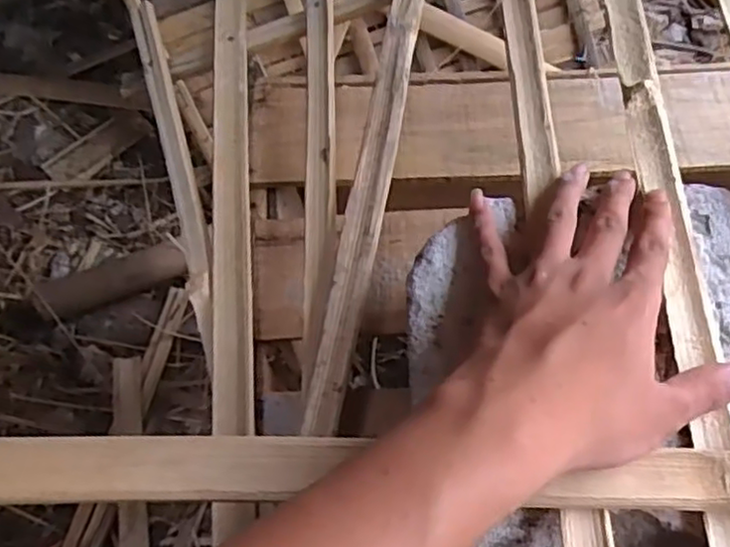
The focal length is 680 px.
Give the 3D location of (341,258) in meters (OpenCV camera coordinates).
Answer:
(-0.014, -0.009, 0.416)

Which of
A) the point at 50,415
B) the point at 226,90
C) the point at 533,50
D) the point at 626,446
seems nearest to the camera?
the point at 626,446

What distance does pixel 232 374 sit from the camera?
424mm

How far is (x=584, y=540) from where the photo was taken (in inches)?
11.14

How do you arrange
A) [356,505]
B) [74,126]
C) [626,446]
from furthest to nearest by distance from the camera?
[74,126], [626,446], [356,505]

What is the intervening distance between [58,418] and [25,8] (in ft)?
2.101

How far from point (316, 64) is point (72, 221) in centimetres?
54.9

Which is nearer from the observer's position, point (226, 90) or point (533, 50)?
point (533, 50)

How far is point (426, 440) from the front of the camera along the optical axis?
0.248 m

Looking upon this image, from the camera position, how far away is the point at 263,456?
0.976 ft

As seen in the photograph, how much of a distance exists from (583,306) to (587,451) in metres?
0.065

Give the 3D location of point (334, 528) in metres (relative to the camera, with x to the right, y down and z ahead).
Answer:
(-0.010, 0.083, 0.225)

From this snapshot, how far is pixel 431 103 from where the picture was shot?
527 mm

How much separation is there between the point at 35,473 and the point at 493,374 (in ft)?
0.637

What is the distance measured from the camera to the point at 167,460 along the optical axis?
299 mm

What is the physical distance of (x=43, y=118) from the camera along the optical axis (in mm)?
977

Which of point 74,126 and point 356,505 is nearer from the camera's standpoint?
point 356,505

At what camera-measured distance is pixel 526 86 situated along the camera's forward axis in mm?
405

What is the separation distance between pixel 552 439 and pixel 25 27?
42.48 inches

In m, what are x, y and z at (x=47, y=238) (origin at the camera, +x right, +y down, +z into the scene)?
(-0.400, -0.045, 0.898)

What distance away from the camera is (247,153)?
1.648 feet

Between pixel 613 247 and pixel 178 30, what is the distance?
0.687m

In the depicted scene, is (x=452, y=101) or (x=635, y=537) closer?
(x=635, y=537)
